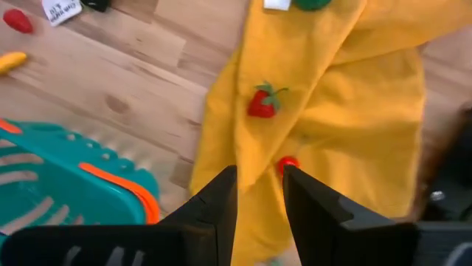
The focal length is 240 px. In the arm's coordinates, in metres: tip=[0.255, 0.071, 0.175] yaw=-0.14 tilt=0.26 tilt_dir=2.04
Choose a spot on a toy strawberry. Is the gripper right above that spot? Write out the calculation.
Toy strawberry: at (264, 104)
Spot straight below the gripper: (272, 128)
Gap right in the image ~ -0.009 m
Gap up in the image ~ 0.027 m
Image right, in the arm's axes = (cos(yaw), sin(yaw)) = (cos(-0.14), sin(-0.14)) = (0.990, -0.140)
Image up, in the arm's axes = (-sin(yaw), cos(yaw)) = (0.140, 0.990)
Move = gap right * image right + gap up * image up = -0.009 * (0.990, -0.140) + 0.027 * (0.140, 0.990) = (-0.005, 0.028) m
New position = tip + move = (0.255, 0.071) + (-0.005, 0.028) = (0.250, 0.099) m
Distance to move = sqrt((-0.005)**2 + 0.028**2) = 0.028 m
Lined up (within 0.02 m)? 0.028 >= 0.02, so no
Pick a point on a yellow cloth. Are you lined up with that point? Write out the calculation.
Yellow cloth: at (335, 52)
Spot straight below the gripper: (272, 128)
Gap right in the image ~ 0.063 m
Gap up in the image ~ 0.082 m
Image right, in the arm's axes = (cos(yaw), sin(yaw)) = (cos(-0.14), sin(-0.14)) = (0.990, -0.140)
Image up, in the arm's axes = (-sin(yaw), cos(yaw)) = (0.140, 0.990)
Move = gap right * image right + gap up * image up = 0.063 * (0.990, -0.140) + 0.082 * (0.140, 0.990) = (0.074, 0.072) m
New position = tip + move = (0.255, 0.071) + (0.074, 0.072) = (0.329, 0.143) m
Distance to move = sqrt(0.074**2 + 0.072**2) = 0.103 m
Lined up (within 0.02 m)? 0.103 >= 0.02, so no
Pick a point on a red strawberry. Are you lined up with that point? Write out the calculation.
Red strawberry: at (17, 21)
Spot straight below the gripper: (272, 128)
Gap right in the image ~ -0.314 m
Gap up in the image ~ 0.125 m
Image right, in the arm's axes = (cos(yaw), sin(yaw)) = (cos(-0.14), sin(-0.14)) = (0.990, -0.140)
Image up, in the arm's axes = (-sin(yaw), cos(yaw)) = (0.140, 0.990)
Move = gap right * image right + gap up * image up = -0.314 * (0.990, -0.140) + 0.125 * (0.140, 0.990) = (-0.293, 0.168) m
New position = tip + move = (0.255, 0.071) + (-0.293, 0.168) = (-0.038, 0.239) m
Distance to move = sqrt((-0.293)**2 + 0.168**2) = 0.338 m
Lined up (within 0.02 m)? 0.338 >= 0.02, so no
